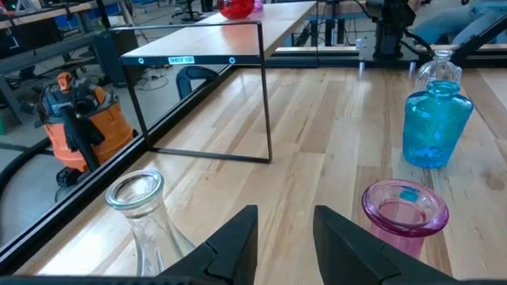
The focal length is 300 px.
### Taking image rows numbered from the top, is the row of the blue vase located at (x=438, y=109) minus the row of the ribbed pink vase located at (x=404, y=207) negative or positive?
Negative.

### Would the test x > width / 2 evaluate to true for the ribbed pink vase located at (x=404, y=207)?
Yes.

